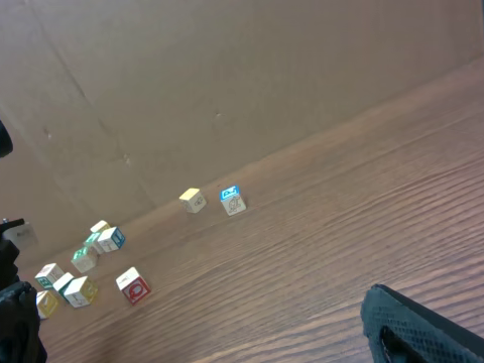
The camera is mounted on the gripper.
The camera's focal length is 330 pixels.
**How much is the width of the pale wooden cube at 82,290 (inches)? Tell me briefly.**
The pale wooden cube at 82,290 is roughly 1.6 in across.

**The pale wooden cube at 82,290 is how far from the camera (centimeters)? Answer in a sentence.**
Relative to the camera, the pale wooden cube at 82,290 sits at a depth of 46.8 cm.

